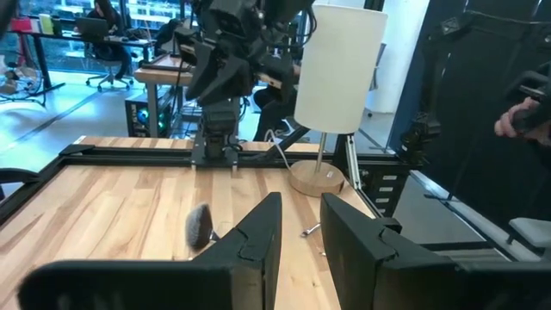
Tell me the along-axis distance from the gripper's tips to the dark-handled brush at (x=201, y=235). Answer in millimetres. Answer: Close to 211 mm.
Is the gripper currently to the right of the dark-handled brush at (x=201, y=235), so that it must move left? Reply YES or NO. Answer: YES
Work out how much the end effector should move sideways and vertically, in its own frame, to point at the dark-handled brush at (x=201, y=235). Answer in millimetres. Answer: You'd move 110 mm to the left and 165 mm down.
